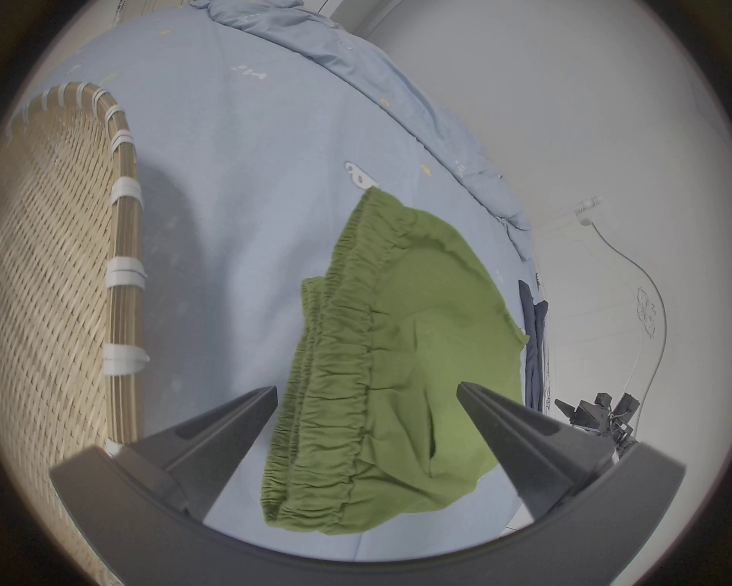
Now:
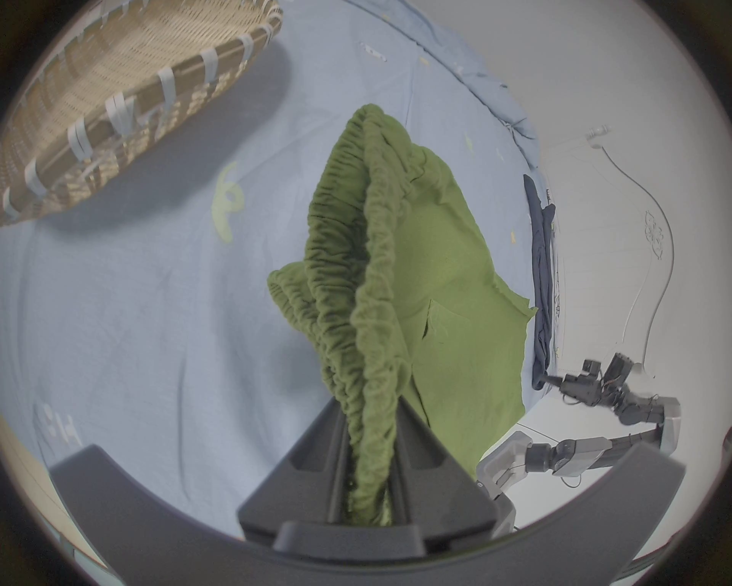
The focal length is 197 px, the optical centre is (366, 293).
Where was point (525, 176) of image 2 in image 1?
[520, 282]
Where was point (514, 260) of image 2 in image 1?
hidden
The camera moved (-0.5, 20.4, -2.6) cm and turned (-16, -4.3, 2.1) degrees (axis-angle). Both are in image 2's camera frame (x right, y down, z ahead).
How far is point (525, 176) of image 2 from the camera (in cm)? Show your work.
In image 1: (520, 282)
Lens distortion: too large to triangulate
Depth ≈ 50.3 cm
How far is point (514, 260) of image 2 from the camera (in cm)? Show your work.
In image 1: hidden, so can't triangulate
Depth ≈ 37.0 cm
